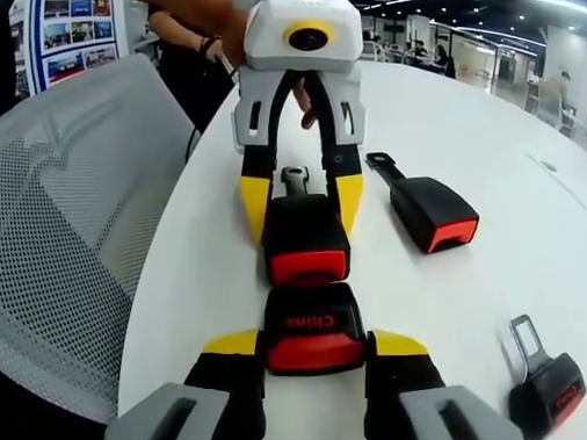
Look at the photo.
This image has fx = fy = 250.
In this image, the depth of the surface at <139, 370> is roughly 0.113 metres.
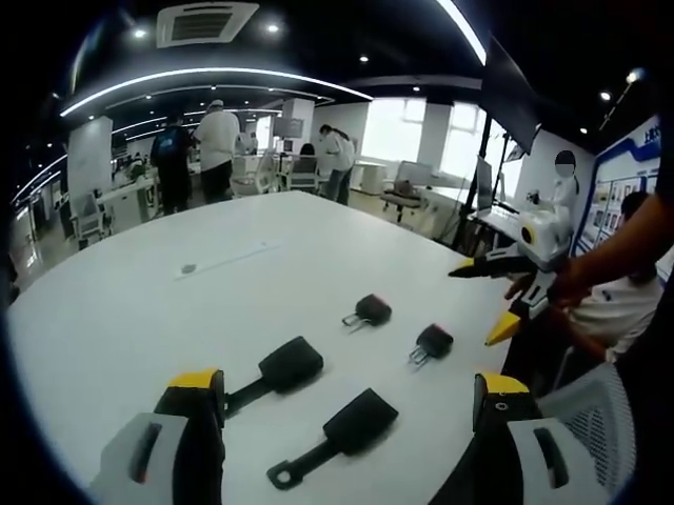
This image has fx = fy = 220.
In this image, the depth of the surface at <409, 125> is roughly 4.131 metres.
